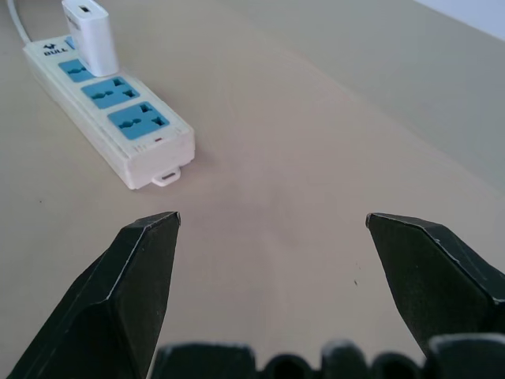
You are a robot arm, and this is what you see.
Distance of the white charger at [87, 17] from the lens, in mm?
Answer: 218 millimetres
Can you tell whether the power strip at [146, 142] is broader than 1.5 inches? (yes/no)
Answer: yes
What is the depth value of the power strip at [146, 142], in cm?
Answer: 20.9 centimetres
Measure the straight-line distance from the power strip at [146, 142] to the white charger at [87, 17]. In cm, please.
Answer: 10.2 centimetres
